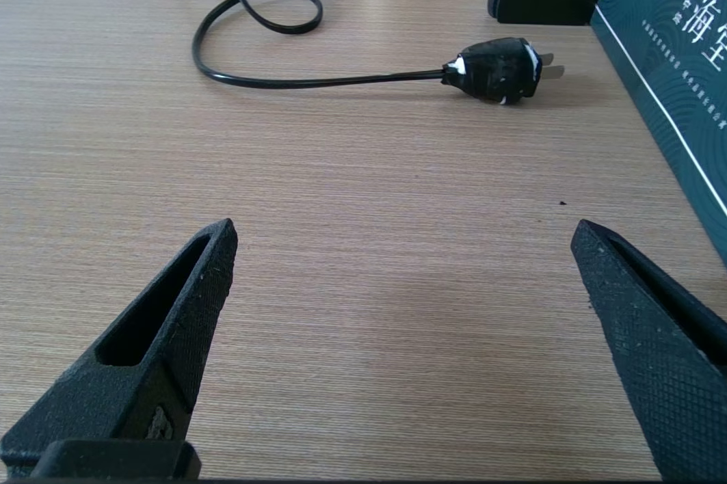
Give me the direct distance from the plug at (494, 70) to the teal box at (704, 52). Use inches.
Answer:
3.4
Tell me the actual length of the plug. Use inches.
Answer:
2.6
To grasp the plug, what opening width is needed in inches?
Answer:
1.3
